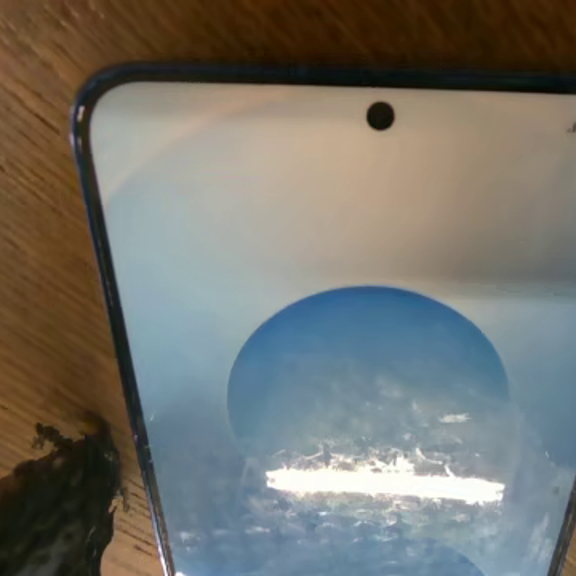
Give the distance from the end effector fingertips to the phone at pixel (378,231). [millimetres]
47 millimetres

